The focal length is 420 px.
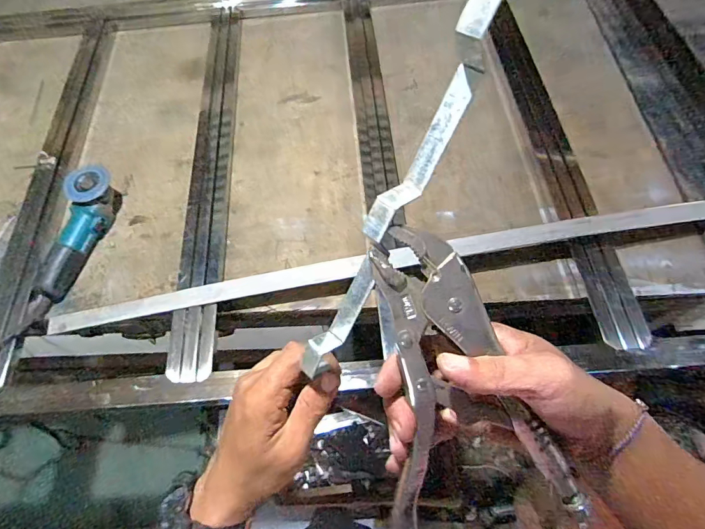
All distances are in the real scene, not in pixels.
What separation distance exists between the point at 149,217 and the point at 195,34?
0.641 meters

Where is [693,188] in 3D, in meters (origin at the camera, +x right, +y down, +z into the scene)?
(0.728, -0.163, 0.929)

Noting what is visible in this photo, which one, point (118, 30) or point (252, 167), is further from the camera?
point (118, 30)

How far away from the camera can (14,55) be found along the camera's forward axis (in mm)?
1189

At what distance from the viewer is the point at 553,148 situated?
0.954 metres

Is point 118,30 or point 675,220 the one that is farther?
point 118,30

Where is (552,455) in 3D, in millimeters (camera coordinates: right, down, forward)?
(126, 122, 271)

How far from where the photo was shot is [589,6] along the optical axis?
1200 millimetres

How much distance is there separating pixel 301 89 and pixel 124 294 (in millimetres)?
678

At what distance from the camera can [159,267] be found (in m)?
0.894

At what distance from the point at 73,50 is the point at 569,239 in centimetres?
142.0

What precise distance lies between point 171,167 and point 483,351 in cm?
94.4

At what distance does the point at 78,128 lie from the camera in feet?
3.468

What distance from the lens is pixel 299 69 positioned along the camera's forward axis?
1157mm

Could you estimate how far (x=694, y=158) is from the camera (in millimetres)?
955

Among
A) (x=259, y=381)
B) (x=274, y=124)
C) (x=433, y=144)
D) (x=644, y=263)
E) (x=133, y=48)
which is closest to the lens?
(x=433, y=144)

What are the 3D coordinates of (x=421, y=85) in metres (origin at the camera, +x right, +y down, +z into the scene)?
(0.176, -0.462, 1.102)

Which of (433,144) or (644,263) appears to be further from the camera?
(644,263)

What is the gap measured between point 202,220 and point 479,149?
2.175 ft

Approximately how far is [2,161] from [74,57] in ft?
1.274

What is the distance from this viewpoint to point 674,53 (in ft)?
3.489

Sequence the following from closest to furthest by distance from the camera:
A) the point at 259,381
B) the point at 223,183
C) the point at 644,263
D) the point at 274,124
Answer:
the point at 259,381, the point at 644,263, the point at 223,183, the point at 274,124

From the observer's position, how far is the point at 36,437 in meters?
1.416
